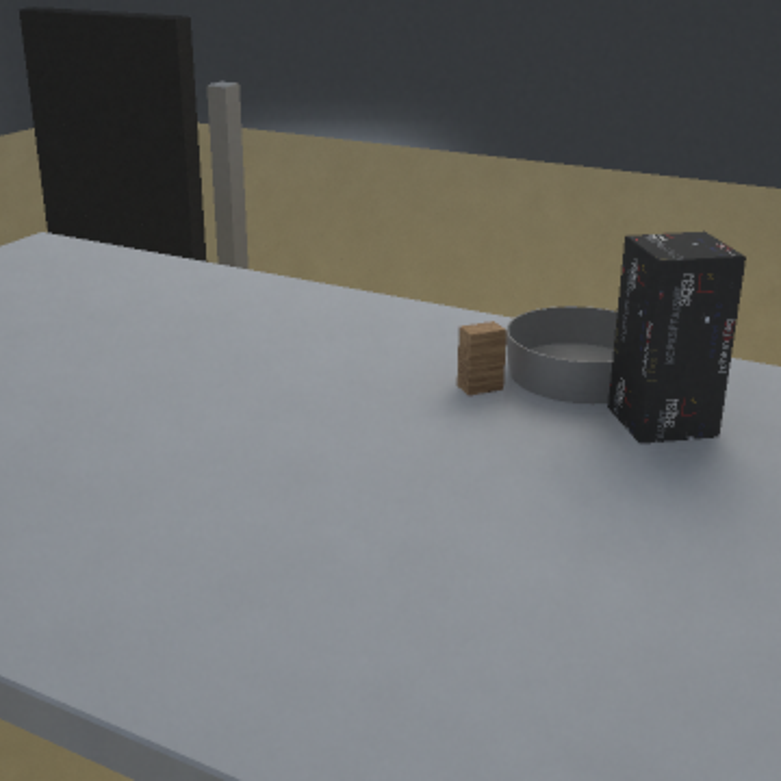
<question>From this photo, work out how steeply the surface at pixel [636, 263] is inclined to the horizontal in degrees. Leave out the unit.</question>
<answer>90</answer>
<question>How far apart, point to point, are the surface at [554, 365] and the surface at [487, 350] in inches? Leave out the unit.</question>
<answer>2.1</answer>
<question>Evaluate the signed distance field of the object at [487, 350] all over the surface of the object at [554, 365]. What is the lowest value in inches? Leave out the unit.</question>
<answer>0.4</answer>
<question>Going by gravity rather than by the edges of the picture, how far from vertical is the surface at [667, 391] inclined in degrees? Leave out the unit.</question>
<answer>0</answer>
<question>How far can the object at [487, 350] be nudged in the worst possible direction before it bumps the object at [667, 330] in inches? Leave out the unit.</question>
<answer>3.3</answer>
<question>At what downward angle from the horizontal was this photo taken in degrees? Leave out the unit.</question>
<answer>25</answer>
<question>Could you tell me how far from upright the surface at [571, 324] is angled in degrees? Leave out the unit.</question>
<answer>5</answer>
